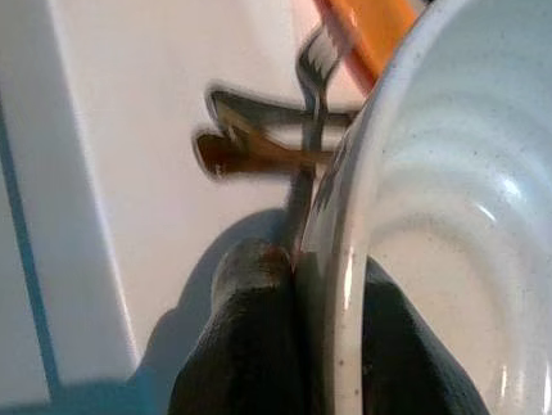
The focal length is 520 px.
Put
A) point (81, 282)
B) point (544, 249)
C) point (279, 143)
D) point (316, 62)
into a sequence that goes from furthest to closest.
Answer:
point (316, 62) → point (279, 143) → point (544, 249) → point (81, 282)

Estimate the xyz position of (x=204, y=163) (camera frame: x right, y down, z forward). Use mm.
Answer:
(-22, -14, 163)

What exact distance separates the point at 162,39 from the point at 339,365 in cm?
13.9

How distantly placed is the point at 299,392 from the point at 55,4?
0.414 feet

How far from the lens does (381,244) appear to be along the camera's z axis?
0.462 ft

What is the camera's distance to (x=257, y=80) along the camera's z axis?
210 millimetres

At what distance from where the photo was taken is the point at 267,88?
8.45 inches

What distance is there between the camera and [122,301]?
12.1 centimetres

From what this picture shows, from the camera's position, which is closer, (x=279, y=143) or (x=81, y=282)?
(x=81, y=282)

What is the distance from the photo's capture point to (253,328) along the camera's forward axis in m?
0.07

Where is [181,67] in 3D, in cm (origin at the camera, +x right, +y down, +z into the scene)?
(-3.1, -4.6, 17.3)

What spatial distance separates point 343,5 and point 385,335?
0.29m

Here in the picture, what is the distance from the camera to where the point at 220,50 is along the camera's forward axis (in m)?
0.20

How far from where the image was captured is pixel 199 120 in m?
0.17

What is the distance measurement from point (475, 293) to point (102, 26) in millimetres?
134

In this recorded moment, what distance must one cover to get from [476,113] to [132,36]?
0.339 ft

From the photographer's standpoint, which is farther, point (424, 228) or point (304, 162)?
point (304, 162)

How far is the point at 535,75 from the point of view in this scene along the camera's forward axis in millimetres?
138

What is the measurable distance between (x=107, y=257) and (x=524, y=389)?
12.7cm

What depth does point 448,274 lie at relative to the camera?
0.494 feet

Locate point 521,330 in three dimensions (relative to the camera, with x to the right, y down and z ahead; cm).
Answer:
(7.5, 3.7, 15.8)

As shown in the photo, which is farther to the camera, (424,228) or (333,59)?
(333,59)

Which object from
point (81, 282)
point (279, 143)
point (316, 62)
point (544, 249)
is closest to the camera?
point (81, 282)
